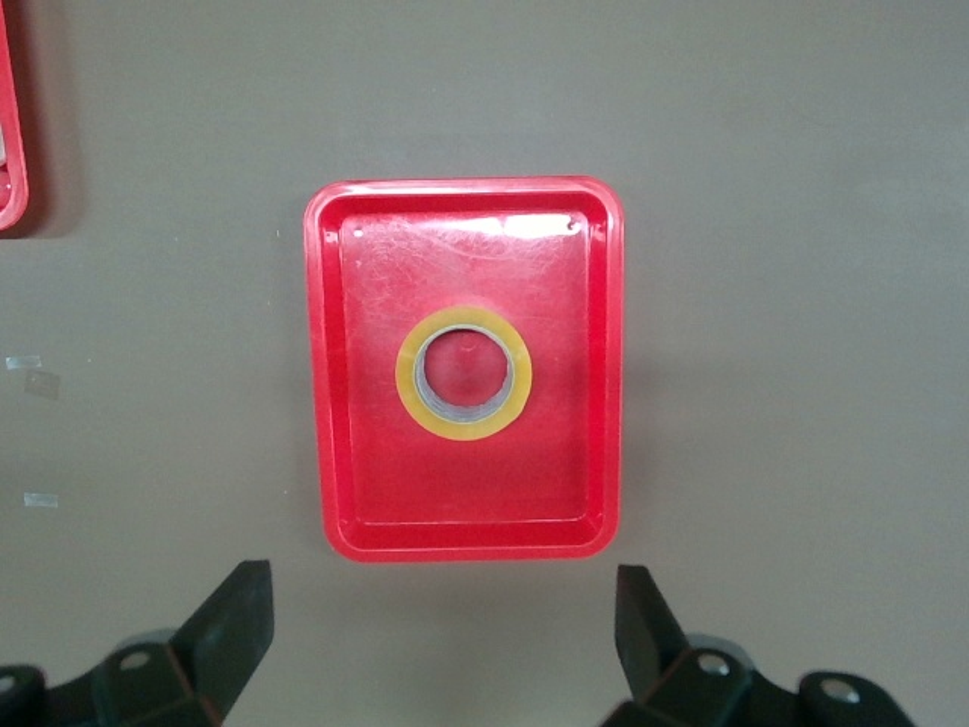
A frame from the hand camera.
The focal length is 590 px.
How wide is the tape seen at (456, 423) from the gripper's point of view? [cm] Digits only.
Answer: 11.3
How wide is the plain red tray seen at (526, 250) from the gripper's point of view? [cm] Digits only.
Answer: 26.6
